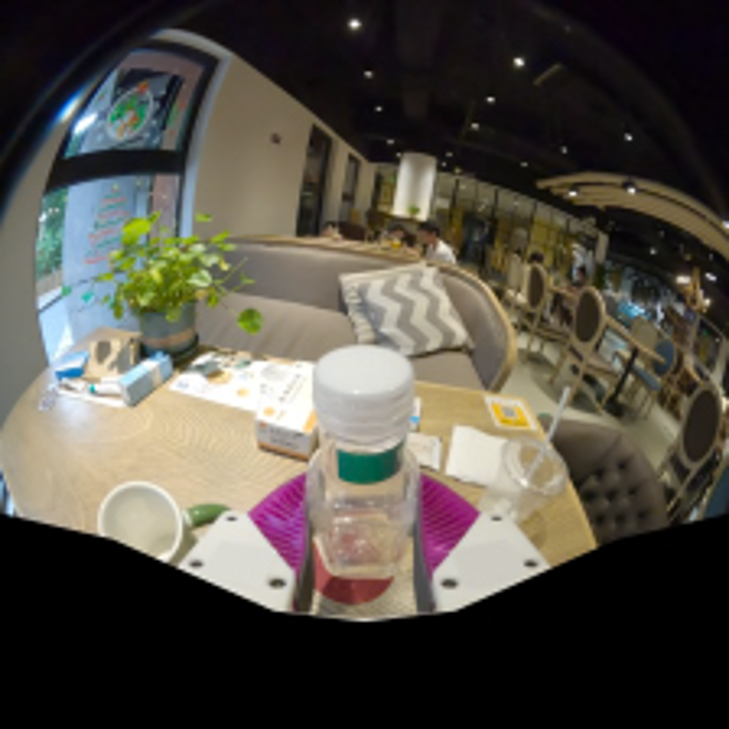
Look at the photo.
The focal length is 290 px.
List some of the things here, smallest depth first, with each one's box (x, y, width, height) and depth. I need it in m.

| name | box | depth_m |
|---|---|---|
| clear plastic cup | [478, 436, 92, 85] | 0.255 |
| green potted plant | [81, 212, 183, 146] | 0.359 |
| blue tissue pack | [117, 351, 55, 56] | 0.384 |
| white napkin | [446, 426, 58, 62] | 0.402 |
| yellow card | [485, 397, 49, 33] | 0.515 |
| zigzag patterned pillow | [358, 267, 114, 88] | 1.160 |
| gray sofa | [199, 238, 315, 153] | 1.434 |
| wooden chair | [550, 286, 68, 124] | 1.782 |
| wooden chair | [517, 264, 53, 91] | 2.749 |

